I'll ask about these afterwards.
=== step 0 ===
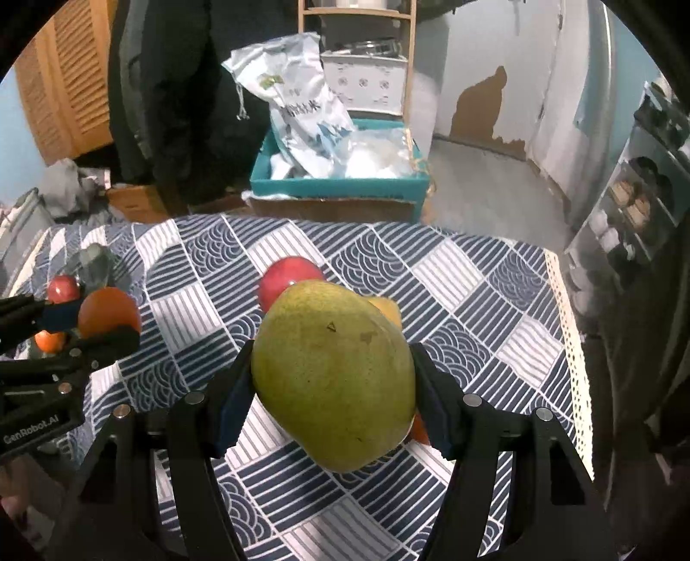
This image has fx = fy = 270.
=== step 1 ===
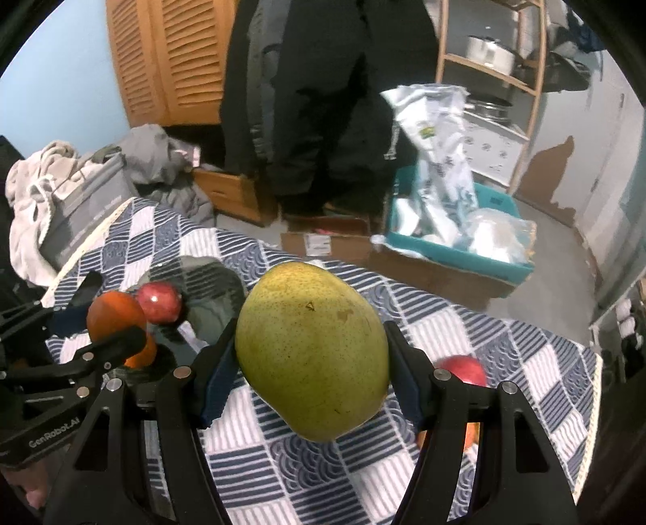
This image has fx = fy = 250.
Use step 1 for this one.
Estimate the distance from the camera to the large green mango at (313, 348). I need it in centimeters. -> 7.7 cm
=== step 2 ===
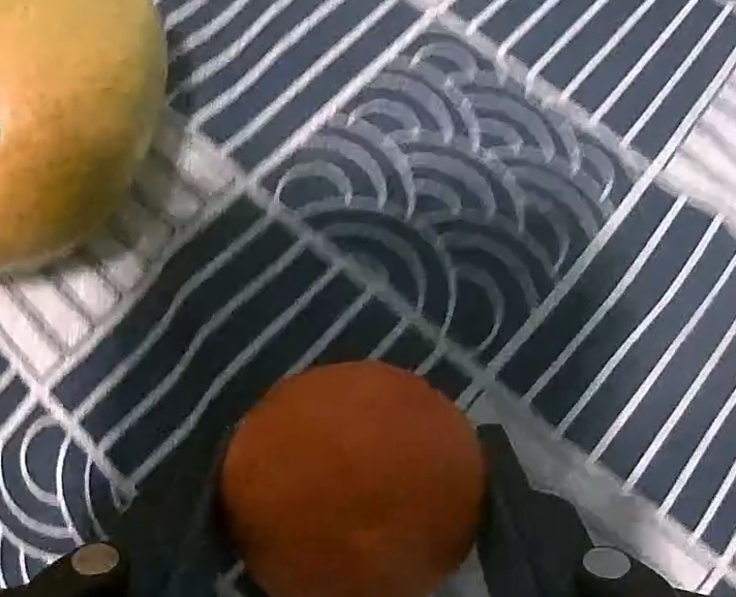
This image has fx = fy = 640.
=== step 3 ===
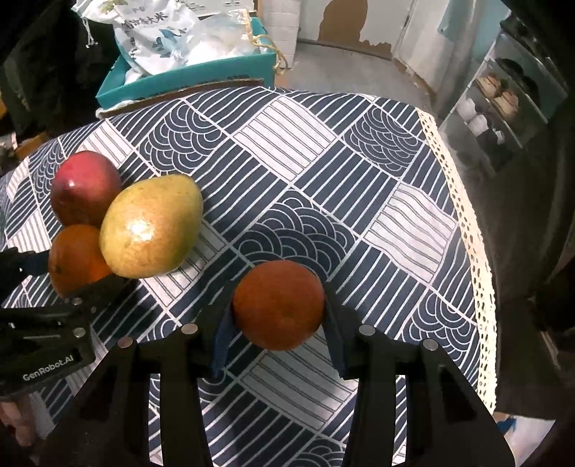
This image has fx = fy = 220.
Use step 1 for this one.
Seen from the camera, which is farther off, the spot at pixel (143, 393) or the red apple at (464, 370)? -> The red apple at (464, 370)
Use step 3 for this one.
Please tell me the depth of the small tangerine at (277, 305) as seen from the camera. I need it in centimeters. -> 8.9 cm
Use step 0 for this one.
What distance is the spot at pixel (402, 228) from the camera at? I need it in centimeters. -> 33.7 cm
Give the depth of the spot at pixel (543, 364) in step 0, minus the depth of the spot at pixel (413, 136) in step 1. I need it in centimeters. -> -16.0 cm
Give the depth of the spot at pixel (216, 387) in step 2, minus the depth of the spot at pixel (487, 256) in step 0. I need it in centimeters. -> -17.5 cm
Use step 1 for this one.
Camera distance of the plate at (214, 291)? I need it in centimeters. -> 35.8 cm
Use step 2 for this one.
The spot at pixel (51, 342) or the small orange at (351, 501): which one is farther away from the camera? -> The spot at pixel (51, 342)
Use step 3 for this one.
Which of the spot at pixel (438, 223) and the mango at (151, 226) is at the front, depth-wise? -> The mango at (151, 226)
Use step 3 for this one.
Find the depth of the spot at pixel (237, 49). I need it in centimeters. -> 29.8 cm
